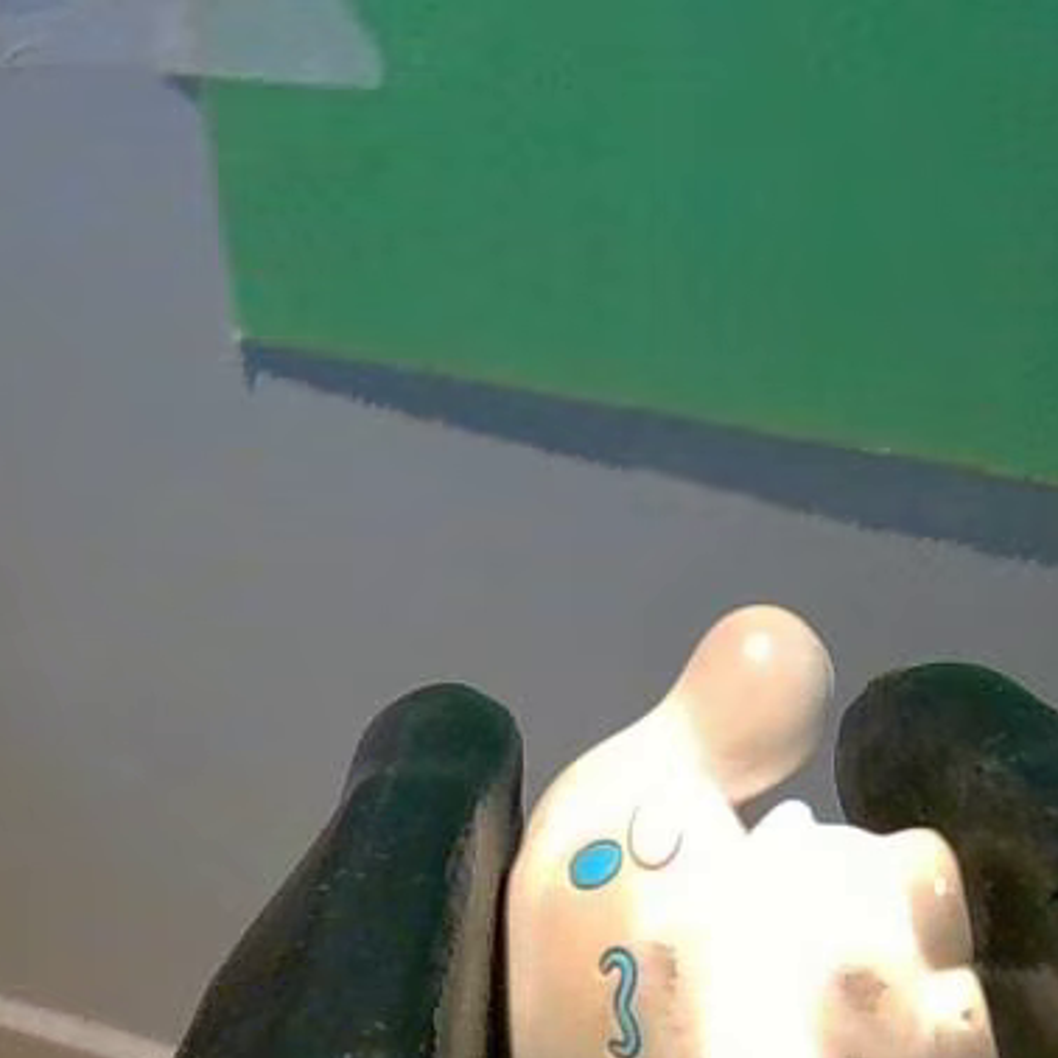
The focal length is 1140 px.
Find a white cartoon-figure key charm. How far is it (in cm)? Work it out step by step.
Pixel: (717, 978)
Edges: (511, 1032), (970, 940)
Apparent span = sqrt((970 - 511)^2 + (1032 - 940)^2) = 468 px
Real span ≈ 3.1 cm
Depth = focal length * real span / apparent span = 1140 * 3.1 / 468 = 7.6 cm
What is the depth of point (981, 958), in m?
0.074
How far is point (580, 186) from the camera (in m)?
0.356
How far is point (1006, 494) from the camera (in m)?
0.372
